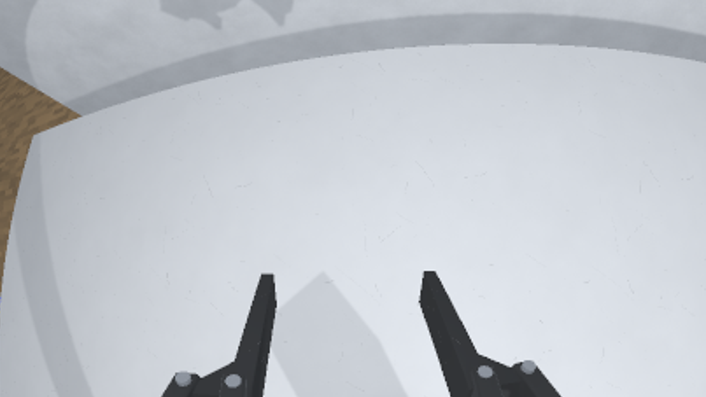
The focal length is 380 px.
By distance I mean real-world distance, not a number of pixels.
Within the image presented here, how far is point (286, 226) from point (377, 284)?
0.102 metres

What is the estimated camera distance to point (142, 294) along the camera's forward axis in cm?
36.7

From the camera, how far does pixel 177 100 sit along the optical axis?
441 millimetres

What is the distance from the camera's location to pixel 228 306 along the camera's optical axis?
0.338 metres

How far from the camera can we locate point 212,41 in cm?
50.2

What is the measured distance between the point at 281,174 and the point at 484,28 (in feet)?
1.119

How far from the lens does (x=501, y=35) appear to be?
1.544 ft

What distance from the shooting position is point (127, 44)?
48.4 cm

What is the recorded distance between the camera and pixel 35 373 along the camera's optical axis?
1.241 feet

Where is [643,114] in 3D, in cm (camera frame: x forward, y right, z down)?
(29.9, 29.5, -9.2)

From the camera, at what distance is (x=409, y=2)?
0.432m

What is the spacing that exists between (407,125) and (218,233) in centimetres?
21.6

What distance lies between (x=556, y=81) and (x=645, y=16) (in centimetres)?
23.9

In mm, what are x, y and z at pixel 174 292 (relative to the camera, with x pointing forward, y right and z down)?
(357, -189, 98)

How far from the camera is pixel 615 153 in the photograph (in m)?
0.296

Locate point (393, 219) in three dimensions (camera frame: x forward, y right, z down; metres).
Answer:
(0.328, 0.035, 0.018)

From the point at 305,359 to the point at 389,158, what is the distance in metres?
0.197
